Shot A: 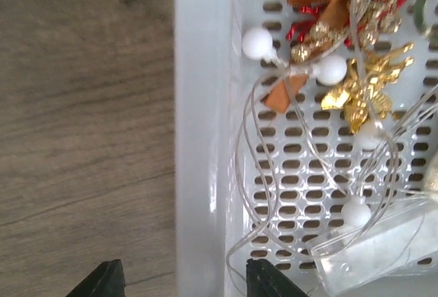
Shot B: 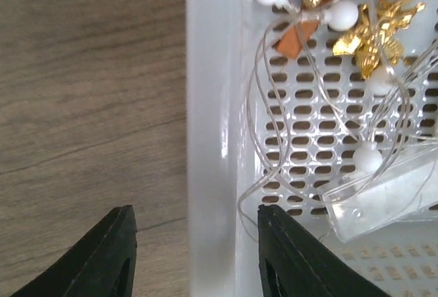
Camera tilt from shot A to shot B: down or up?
Down
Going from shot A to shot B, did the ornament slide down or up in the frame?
Up
